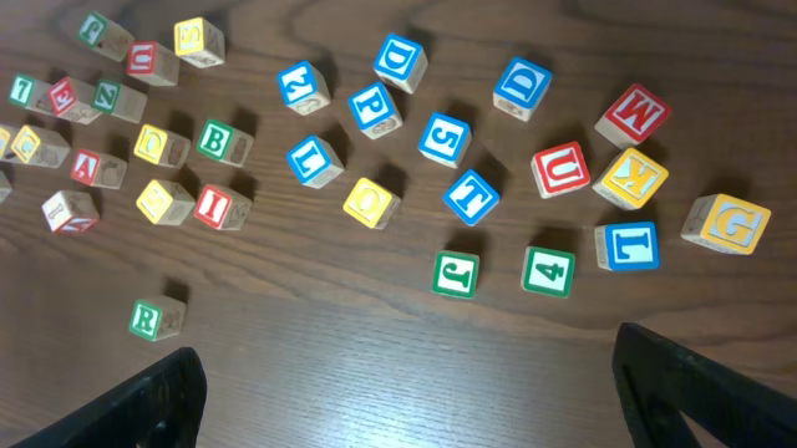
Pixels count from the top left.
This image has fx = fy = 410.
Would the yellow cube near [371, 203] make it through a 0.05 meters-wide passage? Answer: Yes
